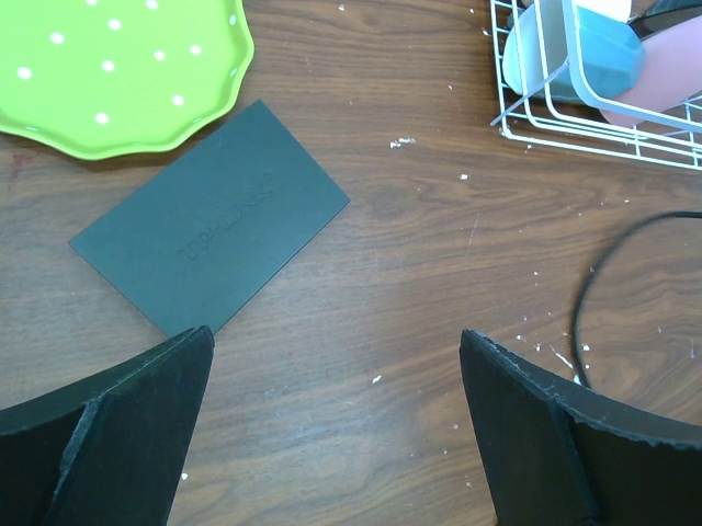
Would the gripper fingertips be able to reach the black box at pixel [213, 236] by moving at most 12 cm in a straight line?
No.
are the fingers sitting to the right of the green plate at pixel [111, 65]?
Yes.
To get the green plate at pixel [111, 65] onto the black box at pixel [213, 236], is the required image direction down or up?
Down.
